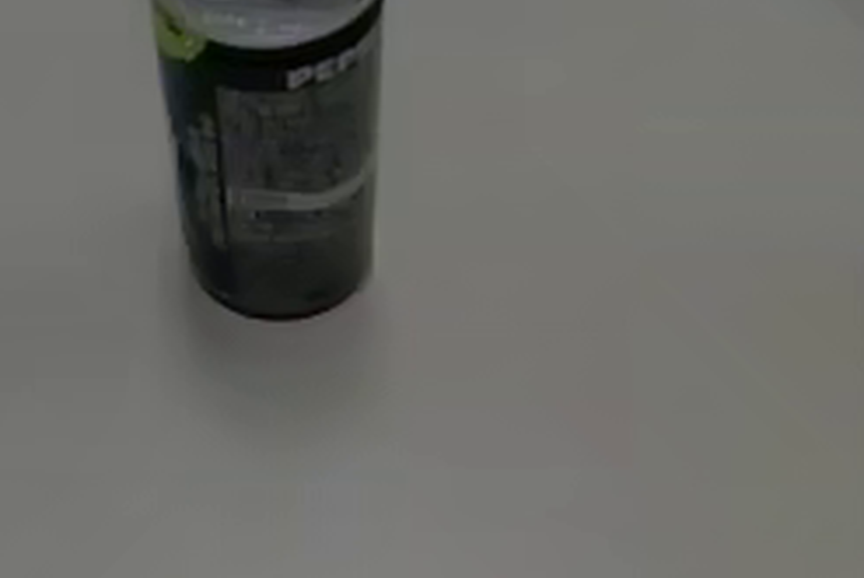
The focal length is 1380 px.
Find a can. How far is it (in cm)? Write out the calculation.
Location: (264, 99)
Edge pixels: (166, 98), (379, 98)
Span in pixels = 379 − 166 = 213 px
Actual span ≈ 4.8 cm
Depth = focal length × actual span ÷ span in pixels = 1380 × 4.8 ÷ 213 = 31.1 cm
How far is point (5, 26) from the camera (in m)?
0.413
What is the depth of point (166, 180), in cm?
38.6
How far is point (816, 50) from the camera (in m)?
0.425
